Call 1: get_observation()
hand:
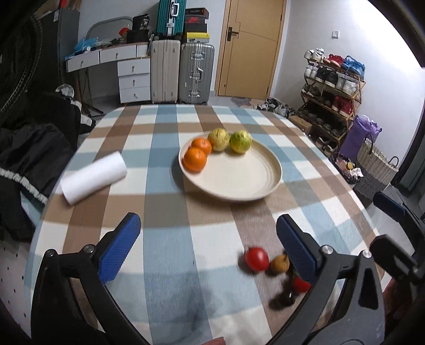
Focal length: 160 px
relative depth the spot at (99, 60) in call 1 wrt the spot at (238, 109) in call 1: 587 millimetres.
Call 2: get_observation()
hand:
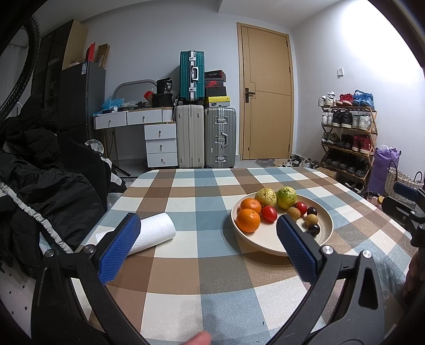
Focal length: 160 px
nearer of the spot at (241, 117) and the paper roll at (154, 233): The paper roll at (154, 233).
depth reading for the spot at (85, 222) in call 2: 431 millimetres.
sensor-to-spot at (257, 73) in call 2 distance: 2420 millimetres.
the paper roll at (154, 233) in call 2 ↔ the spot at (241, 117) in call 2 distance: 2638 millimetres.
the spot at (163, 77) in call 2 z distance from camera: 2193 millimetres.
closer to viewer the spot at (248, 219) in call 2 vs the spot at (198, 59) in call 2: The spot at (248, 219) in call 2.
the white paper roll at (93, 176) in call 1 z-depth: 250 millimetres.
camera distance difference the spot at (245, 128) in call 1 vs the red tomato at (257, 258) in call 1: 352 millimetres.
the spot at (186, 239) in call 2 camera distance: 286 millimetres.
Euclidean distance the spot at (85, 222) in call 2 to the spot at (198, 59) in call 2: 2183 millimetres.
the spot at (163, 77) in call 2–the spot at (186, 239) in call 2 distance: 2517 millimetres.
